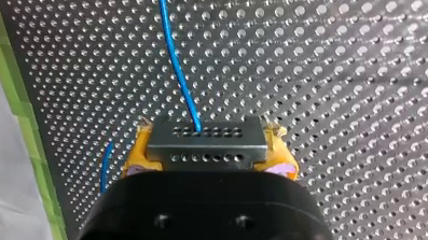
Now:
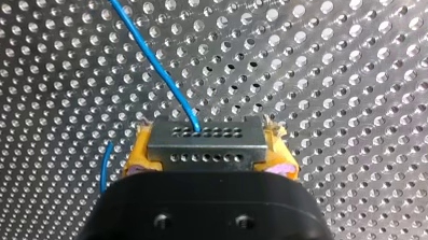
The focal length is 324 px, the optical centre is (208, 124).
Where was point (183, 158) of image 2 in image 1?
moved
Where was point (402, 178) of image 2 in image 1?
out of view
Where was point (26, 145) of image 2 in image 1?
hidden
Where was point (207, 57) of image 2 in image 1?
[315, 159]
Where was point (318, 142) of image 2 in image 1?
[391, 234]
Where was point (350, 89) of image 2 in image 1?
[424, 203]
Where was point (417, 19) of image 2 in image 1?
out of view
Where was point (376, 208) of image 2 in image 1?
out of view
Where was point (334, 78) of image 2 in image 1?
[413, 193]
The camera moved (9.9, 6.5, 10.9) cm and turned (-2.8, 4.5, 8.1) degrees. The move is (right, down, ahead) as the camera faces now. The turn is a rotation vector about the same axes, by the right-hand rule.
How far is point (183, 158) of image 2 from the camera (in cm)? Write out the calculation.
In image 1: it moved, so can't triangulate
Estimated depth ≈ 11.7 cm
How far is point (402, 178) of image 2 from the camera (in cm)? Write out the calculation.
In image 1: out of view, so can't triangulate
Estimated depth ≈ 30.0 cm
